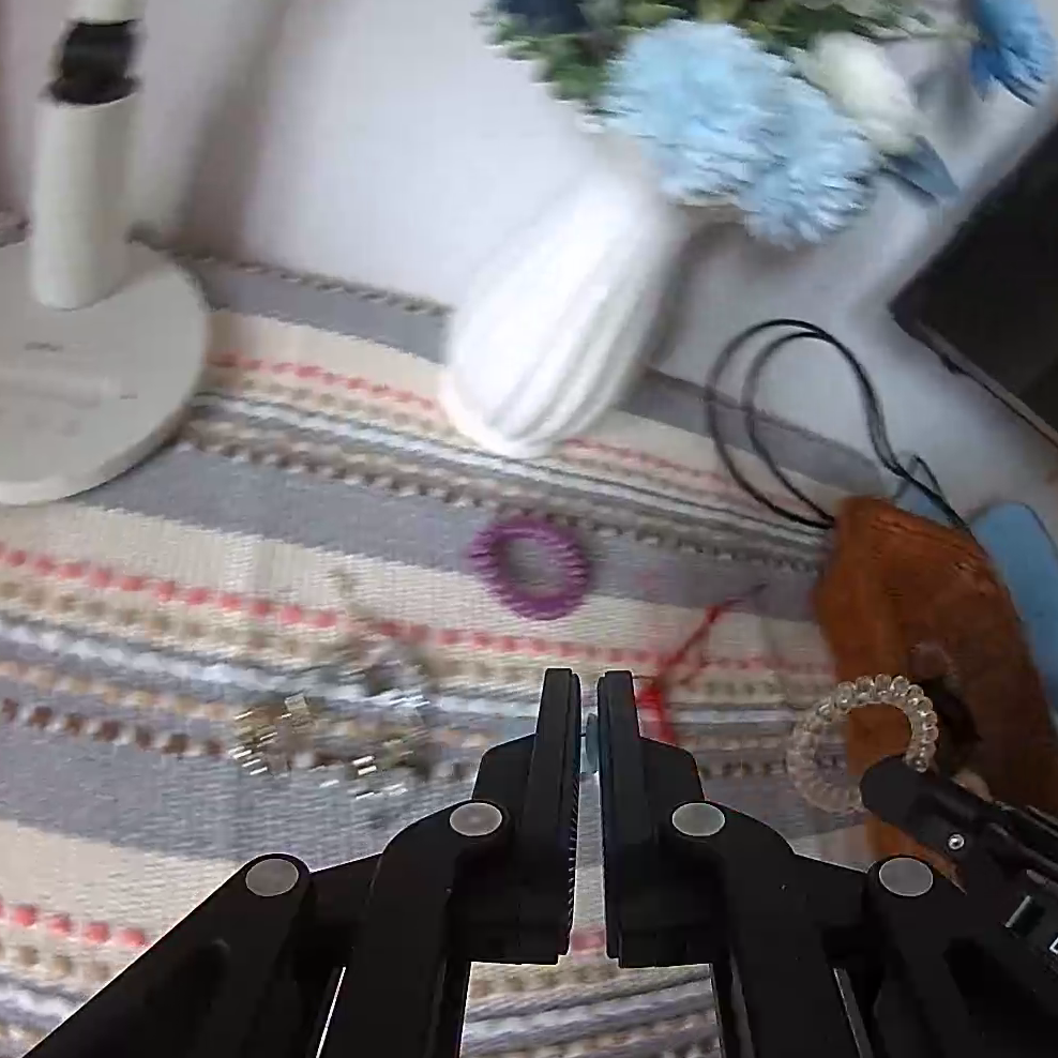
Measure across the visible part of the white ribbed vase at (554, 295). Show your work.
Real size ≈ 8.2 cm
Edge pixels: (495, 252), (644, 361)
Apparent size = √((644 - 495)² + (361 - 252)²) = 185 px
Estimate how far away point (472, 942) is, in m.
0.06
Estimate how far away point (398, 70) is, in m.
0.25
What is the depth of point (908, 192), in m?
0.34
